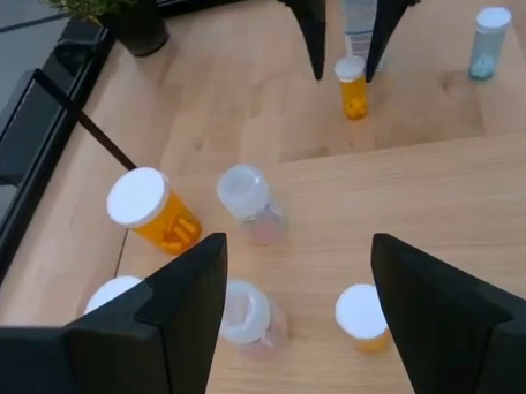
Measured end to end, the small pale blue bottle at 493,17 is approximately 7 cm.
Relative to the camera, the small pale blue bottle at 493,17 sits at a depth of 31 cm.
